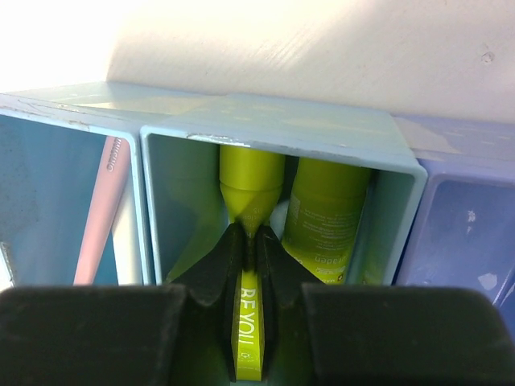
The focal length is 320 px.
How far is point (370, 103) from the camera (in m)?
0.135
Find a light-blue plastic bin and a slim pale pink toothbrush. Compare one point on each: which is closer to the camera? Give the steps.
Light-blue plastic bin: at (273, 129), depth ≈ 9.2 cm
Slim pale pink toothbrush: at (103, 205), depth ≈ 15.3 cm
Comparison: 9.2 < 15.3
Answer: light-blue plastic bin
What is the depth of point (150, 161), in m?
0.090
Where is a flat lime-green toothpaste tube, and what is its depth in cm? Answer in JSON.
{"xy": [251, 181], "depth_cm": 12.5}
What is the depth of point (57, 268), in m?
0.154
